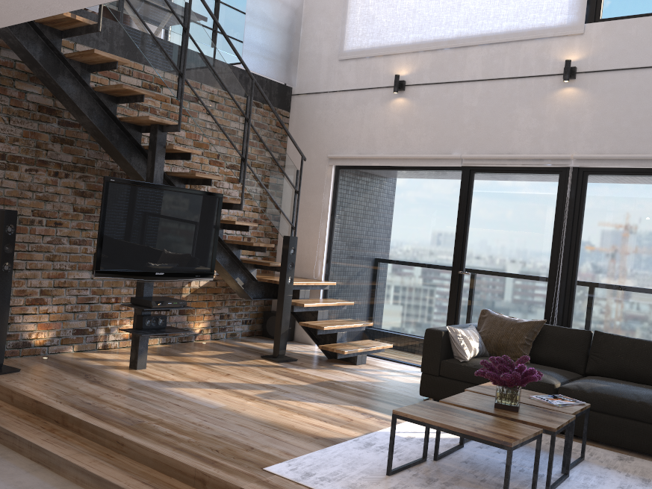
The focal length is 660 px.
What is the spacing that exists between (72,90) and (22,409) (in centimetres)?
239

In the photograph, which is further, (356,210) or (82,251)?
(356,210)

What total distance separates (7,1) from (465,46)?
178 inches

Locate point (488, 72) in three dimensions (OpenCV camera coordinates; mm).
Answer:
(1547, -1648, 6414)

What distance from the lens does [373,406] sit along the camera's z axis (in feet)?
16.2

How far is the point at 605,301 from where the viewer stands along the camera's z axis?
5.76 metres

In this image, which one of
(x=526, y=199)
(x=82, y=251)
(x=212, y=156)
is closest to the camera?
(x=82, y=251)

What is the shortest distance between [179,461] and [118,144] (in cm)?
298

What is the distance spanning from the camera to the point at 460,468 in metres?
3.71

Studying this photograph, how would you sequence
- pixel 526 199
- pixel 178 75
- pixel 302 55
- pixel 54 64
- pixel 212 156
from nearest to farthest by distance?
1. pixel 54 64
2. pixel 178 75
3. pixel 526 199
4. pixel 212 156
5. pixel 302 55

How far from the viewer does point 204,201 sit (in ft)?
18.3

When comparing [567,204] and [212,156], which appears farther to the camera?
[212,156]

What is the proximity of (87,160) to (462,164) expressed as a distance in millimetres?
3500

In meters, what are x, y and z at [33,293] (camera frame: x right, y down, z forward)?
(-2.42, 0.41, 5.41)

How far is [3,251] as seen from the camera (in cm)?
476

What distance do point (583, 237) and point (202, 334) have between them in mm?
3879

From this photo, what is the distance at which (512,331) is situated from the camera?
5454mm

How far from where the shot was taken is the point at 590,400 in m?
4.54

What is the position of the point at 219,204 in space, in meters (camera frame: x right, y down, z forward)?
(-0.92, -0.34, 5.71)

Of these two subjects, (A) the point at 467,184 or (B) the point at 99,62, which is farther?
(A) the point at 467,184

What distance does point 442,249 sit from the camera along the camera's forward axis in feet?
21.9

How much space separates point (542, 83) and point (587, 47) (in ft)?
1.51

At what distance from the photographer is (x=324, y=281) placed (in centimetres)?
738
